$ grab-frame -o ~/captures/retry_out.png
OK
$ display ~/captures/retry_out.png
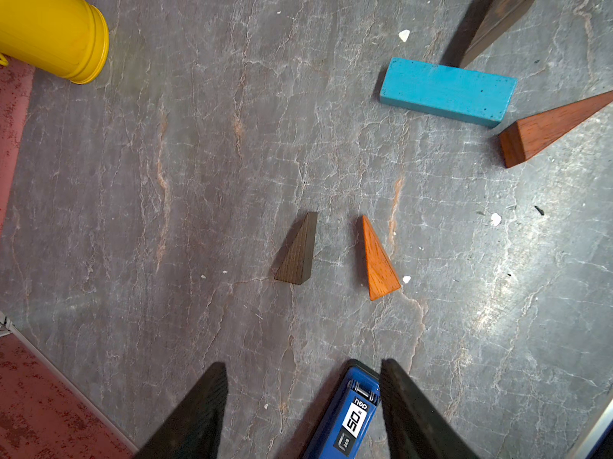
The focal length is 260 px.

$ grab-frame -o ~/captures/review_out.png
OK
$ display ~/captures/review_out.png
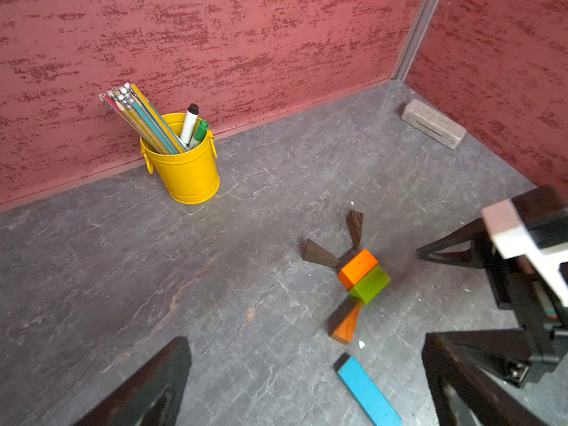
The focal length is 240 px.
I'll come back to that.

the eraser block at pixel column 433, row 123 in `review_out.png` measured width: 0.069 metres
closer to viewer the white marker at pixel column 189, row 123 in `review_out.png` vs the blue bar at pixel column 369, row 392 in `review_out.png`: the blue bar
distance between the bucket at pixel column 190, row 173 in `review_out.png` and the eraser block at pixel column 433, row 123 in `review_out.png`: 0.587 metres
